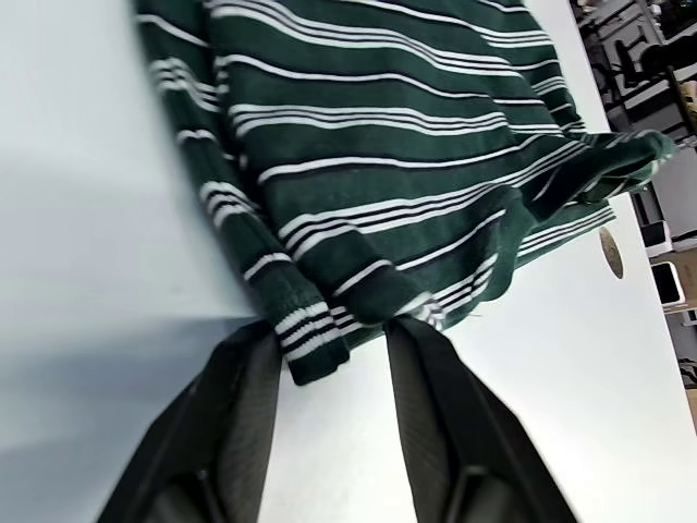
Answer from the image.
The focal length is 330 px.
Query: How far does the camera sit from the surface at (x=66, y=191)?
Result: 3.4 inches
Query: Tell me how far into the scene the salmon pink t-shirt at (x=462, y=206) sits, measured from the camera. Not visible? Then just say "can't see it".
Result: can't see it
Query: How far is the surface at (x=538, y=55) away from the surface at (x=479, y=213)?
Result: 7.9 inches
